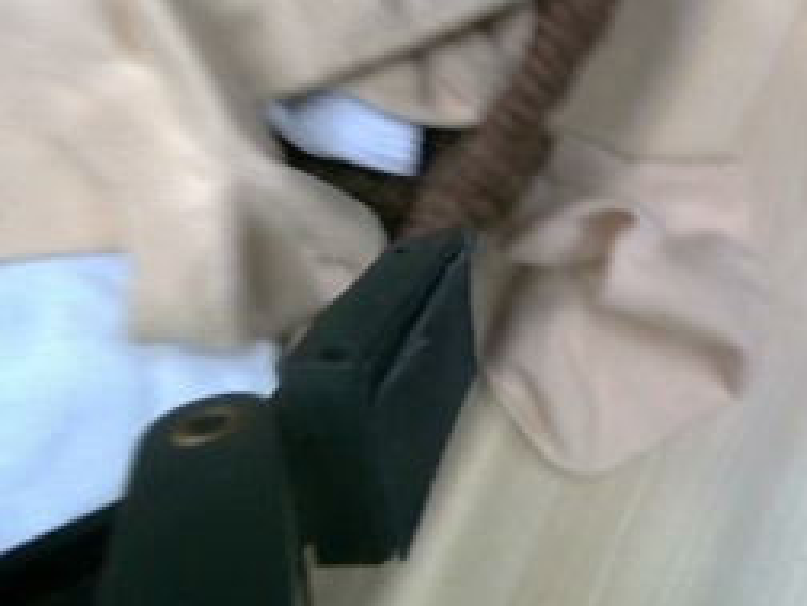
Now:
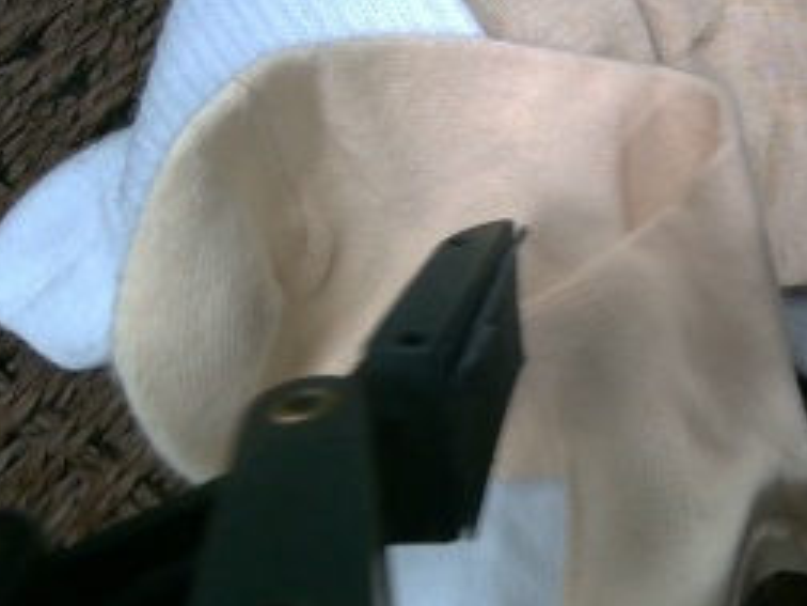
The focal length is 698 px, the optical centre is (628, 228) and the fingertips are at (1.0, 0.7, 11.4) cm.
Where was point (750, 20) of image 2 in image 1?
out of view
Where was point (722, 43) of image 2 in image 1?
out of view
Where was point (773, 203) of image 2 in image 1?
[266, 38]
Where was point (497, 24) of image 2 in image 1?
out of view
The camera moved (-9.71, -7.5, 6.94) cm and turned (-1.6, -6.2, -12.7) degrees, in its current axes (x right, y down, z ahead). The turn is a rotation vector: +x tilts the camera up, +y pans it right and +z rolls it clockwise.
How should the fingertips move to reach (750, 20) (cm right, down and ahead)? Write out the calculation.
Same point in image 1: out of view, so can't triangulate
Estimated depth ≈ 14.1 cm
Right of the camera = (x - centre x) * depth / focal length = (750 - 628) * 14.1 / 698 = 2.5 cm
Down from the camera = (y - centre y) * depth / focal length = (20 - 228) * 14.1 / 698 = -4.2 cm
Offset = (right, down, depth) - fingertips = (2.5, -4.2, 14.1) - (1.0, 0.7, 11.4) = (1.5, -4.9, 2.7) cm
Between the fingers? no
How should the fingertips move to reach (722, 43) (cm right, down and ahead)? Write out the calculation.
Same point in image 1: out of view, so can't triangulate
Estimated depth ≈ 14.2 cm
Right of the camera = (x - centre x) * depth / focal length = (722 - 628) * 14.2 / 698 = 1.9 cm
Down from the camera = (y - centre y) * depth / focal length = (43 - 228) * 14.2 / 698 = -3.8 cm
Offset = (right, down, depth) - fingertips = (1.9, -3.8, 14.2) - (1.0, 0.7, 11.4) = (0.9, -4.5, 2.8) cm
Between the fingers? no
